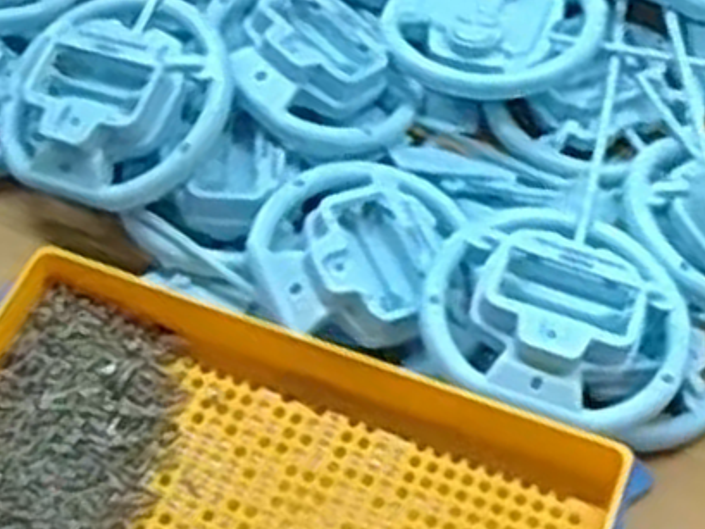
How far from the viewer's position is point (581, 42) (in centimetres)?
60.4

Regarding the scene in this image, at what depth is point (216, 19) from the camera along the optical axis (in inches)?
23.76

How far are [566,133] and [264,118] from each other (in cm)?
14.0

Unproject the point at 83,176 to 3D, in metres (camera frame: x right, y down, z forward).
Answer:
(-0.113, -0.037, 0.559)

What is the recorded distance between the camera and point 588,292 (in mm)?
515

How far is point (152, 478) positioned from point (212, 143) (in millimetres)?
157

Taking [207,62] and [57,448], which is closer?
[57,448]

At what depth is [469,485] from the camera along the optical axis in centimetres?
50.4

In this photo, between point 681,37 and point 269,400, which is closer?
point 269,400

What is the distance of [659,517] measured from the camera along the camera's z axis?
522mm

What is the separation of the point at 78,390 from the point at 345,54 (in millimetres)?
194

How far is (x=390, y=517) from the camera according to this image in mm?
494

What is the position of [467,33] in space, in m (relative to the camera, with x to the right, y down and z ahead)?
(0.053, -0.107, 0.609)

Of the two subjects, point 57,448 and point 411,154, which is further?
point 411,154

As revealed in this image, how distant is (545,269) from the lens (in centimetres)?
51.8

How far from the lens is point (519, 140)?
61.8 centimetres

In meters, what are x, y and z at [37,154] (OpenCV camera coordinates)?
(-0.134, -0.047, 0.566)

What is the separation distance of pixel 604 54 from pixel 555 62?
1.02 inches

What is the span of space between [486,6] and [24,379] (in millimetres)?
271

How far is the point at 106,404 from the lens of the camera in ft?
1.67

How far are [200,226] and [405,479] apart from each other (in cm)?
14.6
